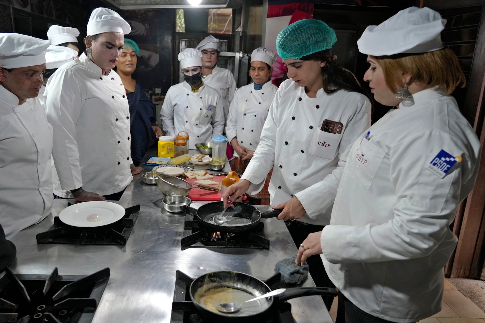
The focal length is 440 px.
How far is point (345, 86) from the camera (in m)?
2.11
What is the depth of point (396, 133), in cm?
136.5
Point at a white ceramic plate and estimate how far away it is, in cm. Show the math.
Location: (91, 212)
Edge pixels: (59, 216), (124, 211)
Size in the image = √((124 - 59)² + (216 - 211)²) = 65 px
Physical size ≈ 26.4 cm
Depth = focal length × physical size / size in the image = 440 × 26.4 / 65 = 178.7 cm
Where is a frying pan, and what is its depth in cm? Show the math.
Location: (241, 292)
Edge pixels: (190, 295), (336, 295)
Size in the image = 336 - 190 = 146 px
Physical size ≈ 43.9 cm
Depth = focal length × physical size / size in the image = 440 × 43.9 / 146 = 132.3 cm
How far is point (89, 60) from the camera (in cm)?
246.9
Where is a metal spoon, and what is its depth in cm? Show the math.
Location: (238, 306)
Edge pixels: (218, 310), (285, 289)
Size in the image = √((285 - 218)² + (310 - 289)²) = 70 px
Physical size ≈ 20.6 cm
Depth = focal length × physical size / size in the image = 440 × 20.6 / 70 = 129.5 cm
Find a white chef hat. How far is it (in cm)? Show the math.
Location: (404, 34)
Edge pixels: (358, 44), (445, 23)
Size in the image = √((445 - 358)² + (44 - 23)²) = 89 px
Physical size ≈ 27.2 cm
Depth = focal length × physical size / size in the image = 440 × 27.2 / 89 = 134.5 cm
